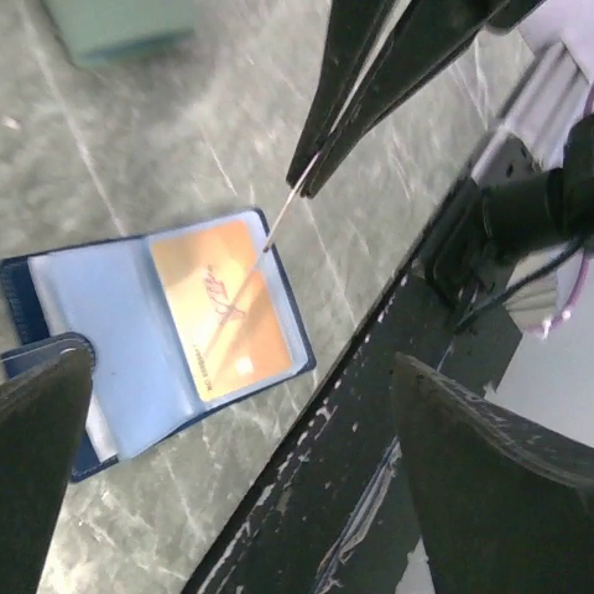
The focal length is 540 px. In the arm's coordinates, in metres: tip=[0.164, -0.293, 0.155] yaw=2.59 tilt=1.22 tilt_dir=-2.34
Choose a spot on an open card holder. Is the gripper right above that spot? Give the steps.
Open card holder: at (108, 327)
Where the gripper would land: (124, 392)
Error right in the picture ≈ -0.008 m
Error up in the picture ≈ 0.029 m
Picture right, in the arm's axes = (cos(yaw), sin(yaw)) = (cos(2.59), sin(2.59)) = (-0.852, 0.524)
Picture up, in the arm's axes = (-sin(yaw), cos(yaw)) = (-0.524, -0.852)
Move = error right × picture right + error up × picture up = -0.008 × (-0.852, 0.524) + 0.029 × (-0.524, -0.852) = (-0.008, -0.029) m
Target = tip + move = (0.164, -0.293) + (-0.008, -0.029) = (0.156, -0.322) m
Distance to move = √((-0.008)² + (-0.029)²) = 0.030 m
Lined up (within 0.02 m)? 0.030 ≥ 0.02, so no
